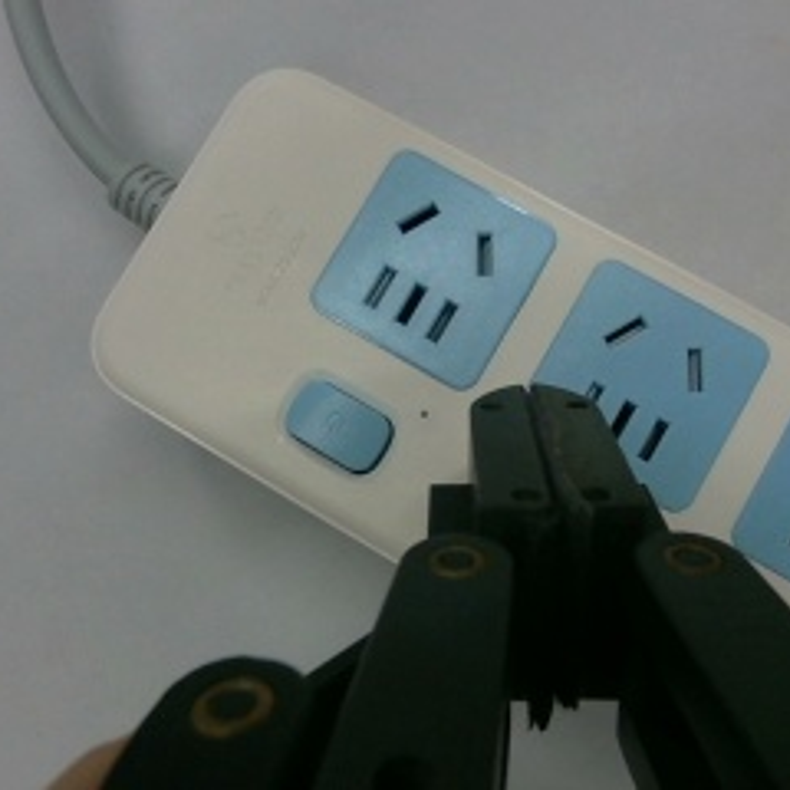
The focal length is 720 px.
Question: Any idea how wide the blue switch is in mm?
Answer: 11

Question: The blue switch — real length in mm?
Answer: 19

